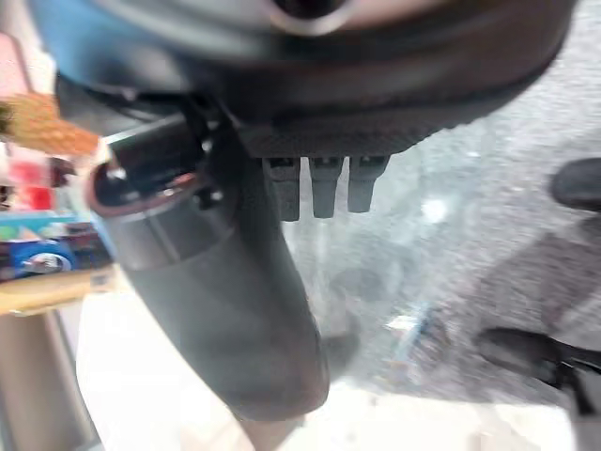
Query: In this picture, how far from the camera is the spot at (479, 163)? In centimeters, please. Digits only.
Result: 50
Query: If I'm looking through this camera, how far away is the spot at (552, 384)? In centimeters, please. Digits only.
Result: 44
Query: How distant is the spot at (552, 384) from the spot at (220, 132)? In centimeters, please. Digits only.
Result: 62
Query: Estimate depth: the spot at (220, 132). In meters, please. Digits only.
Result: 0.06
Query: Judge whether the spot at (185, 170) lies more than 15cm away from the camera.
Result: no
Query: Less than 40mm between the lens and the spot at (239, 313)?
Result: no
